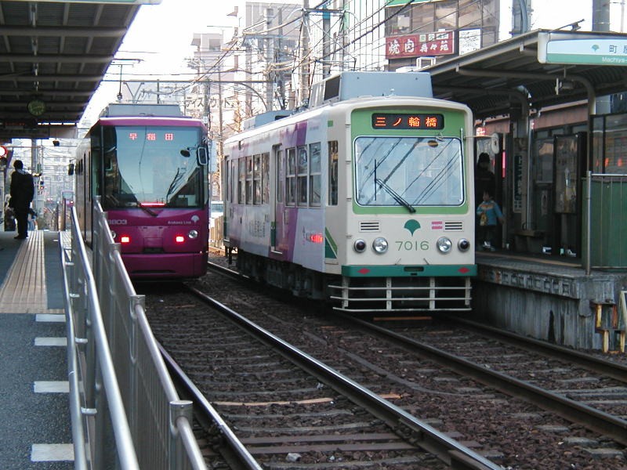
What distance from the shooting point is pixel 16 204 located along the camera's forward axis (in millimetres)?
23281

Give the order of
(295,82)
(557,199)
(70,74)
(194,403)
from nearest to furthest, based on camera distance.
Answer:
(194,403) → (557,199) → (70,74) → (295,82)

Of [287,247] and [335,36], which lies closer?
[287,247]

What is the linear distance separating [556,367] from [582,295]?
1353 mm

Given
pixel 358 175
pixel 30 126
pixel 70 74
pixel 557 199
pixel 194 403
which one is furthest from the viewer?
pixel 30 126

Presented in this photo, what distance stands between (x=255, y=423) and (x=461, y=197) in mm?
6636

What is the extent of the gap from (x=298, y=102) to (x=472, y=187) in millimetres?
25097

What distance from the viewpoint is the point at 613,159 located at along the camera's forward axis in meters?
13.7

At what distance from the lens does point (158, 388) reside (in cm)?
331

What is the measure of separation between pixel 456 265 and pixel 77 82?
491 inches

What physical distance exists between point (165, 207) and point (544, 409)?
10.2m

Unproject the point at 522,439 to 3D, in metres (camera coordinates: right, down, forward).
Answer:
(1.62, 1.59, 7.27)

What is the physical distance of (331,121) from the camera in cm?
1343

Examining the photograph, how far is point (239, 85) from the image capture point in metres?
65.2

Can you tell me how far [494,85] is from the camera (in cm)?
1623

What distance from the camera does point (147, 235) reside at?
1700 centimetres

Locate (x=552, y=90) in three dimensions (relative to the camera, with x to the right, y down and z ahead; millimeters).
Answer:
(3955, -2389, 15484)

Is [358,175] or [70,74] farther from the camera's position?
[70,74]

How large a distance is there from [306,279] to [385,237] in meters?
2.27

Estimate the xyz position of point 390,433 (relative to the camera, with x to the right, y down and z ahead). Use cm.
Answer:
(61, 157, 741)

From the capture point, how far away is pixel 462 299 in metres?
13.6

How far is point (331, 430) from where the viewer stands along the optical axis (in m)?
7.58
